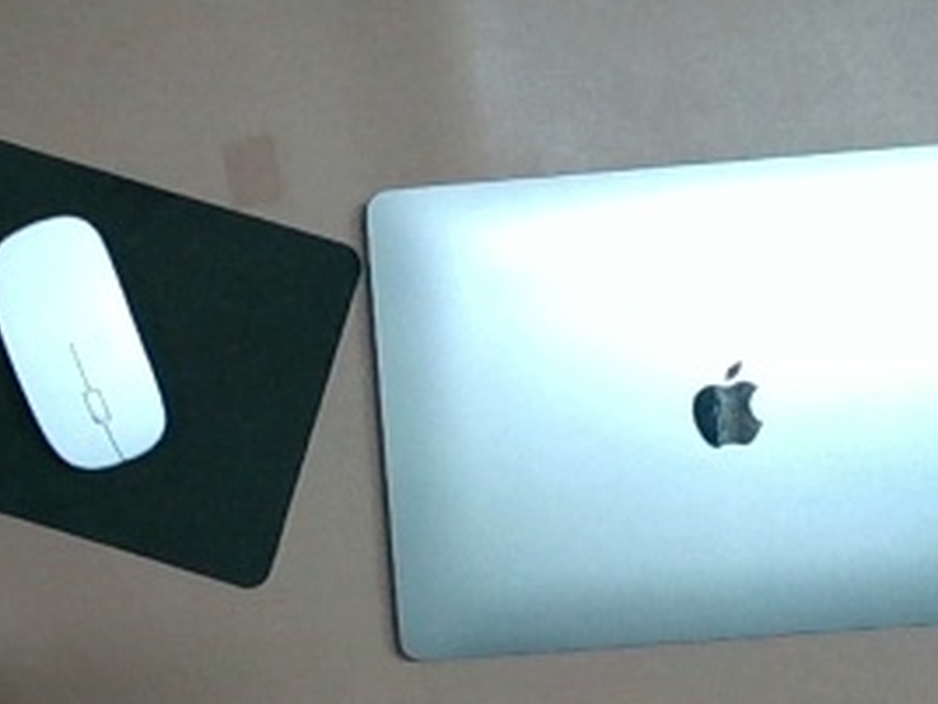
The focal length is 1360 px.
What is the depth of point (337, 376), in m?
0.615
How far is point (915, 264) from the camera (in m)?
0.592
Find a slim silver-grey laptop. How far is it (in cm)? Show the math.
Pixel: (747, 397)
Endpoints: (710, 165), (746, 637)
Apparent size = √((746 − 710)² + (637 − 165)²) = 473 px
Actual size ≈ 21.0 cm
Distance = focal length × actual size ÷ apparent size = 1360 × 21.0 ÷ 473 = 60.4 cm
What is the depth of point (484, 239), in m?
0.598
